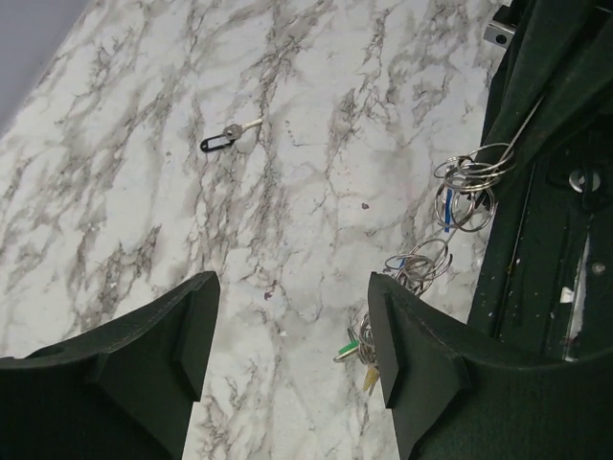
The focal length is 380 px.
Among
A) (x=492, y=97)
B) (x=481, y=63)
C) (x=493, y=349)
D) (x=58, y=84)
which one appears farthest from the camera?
(x=58, y=84)

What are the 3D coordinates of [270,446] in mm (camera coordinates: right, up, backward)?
(-39, -212, -373)

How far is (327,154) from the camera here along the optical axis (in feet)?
1.54

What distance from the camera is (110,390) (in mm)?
70

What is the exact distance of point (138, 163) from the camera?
512 millimetres

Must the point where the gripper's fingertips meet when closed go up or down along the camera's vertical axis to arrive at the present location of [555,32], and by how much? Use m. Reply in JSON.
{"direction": "up", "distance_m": 0.097}

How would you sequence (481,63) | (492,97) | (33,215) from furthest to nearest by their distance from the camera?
(33,215)
(481,63)
(492,97)

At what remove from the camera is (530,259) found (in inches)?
15.55

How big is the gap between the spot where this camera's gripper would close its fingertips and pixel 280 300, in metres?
0.28

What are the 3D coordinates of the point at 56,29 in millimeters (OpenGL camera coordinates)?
(-420, 340, -615)

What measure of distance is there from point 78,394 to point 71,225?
51.9cm

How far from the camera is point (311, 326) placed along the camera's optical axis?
1.329 feet

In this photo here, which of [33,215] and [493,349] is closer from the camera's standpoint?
[493,349]

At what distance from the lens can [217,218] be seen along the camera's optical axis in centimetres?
46.5

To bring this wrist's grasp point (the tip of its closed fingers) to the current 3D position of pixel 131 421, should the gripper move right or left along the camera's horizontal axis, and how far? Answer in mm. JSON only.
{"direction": "left", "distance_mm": 31}

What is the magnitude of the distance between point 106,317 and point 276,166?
275 millimetres

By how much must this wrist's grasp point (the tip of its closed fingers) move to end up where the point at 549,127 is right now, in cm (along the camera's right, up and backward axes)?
(10.7, 6.3, -0.6)

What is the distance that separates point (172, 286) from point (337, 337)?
204 mm

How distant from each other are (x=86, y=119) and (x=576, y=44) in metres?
0.61

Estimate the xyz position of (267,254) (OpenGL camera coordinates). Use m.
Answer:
(-0.049, -0.023, -0.439)

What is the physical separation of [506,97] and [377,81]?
0.36 meters

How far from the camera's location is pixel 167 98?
0.54 metres

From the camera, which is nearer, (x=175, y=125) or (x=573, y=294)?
(x=573, y=294)

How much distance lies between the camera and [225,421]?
1.270ft

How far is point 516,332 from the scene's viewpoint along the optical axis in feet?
1.23

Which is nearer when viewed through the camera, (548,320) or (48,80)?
(548,320)

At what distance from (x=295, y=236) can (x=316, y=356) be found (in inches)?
5.36
